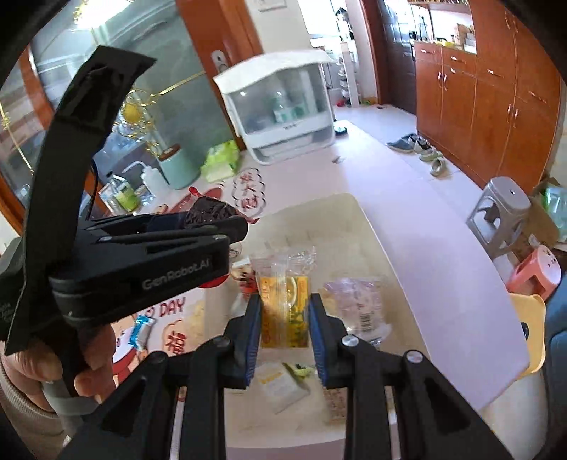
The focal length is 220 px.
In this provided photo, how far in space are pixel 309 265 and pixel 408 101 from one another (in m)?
3.146

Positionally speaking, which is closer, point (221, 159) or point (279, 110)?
point (279, 110)

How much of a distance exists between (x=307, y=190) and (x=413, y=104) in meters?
2.773

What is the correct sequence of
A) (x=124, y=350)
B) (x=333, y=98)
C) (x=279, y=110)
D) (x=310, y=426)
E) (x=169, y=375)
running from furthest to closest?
(x=333, y=98) → (x=279, y=110) → (x=124, y=350) → (x=310, y=426) → (x=169, y=375)

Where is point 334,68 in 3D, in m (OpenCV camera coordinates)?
(0.696, -2.435, 2.211)

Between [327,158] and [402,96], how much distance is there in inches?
109.68

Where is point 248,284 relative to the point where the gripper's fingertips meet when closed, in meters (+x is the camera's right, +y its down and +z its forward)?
(-0.050, 0.020, 0.164)

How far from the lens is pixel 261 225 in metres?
0.347

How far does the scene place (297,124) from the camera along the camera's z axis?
49.3 cm

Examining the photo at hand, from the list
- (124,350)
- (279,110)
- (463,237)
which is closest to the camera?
(463,237)

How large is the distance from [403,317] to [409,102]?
3.057 metres

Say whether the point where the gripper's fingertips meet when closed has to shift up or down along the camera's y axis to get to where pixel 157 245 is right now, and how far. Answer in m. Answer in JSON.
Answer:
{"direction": "up", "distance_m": 0.036}

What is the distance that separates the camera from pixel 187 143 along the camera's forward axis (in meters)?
0.674

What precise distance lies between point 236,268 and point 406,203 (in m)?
0.346

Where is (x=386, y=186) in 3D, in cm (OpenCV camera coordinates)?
(22.5, -12.6, 42.7)

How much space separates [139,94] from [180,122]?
19.8 centimetres

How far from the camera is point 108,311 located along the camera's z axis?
51mm

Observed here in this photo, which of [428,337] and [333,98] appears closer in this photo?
[428,337]

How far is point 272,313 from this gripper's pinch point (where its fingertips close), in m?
0.019

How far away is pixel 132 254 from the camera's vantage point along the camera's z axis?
0.066 metres

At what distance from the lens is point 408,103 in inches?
81.80

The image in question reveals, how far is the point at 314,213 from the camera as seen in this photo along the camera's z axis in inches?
13.52

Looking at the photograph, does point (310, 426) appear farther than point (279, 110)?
No

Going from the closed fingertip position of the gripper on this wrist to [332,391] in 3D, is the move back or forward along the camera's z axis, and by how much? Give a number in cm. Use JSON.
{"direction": "forward", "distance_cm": 5.3}

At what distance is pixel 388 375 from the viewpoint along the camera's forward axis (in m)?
0.060

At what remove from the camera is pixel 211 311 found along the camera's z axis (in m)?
0.271

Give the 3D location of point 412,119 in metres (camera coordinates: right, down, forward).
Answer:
(1.590, -1.547, 2.013)
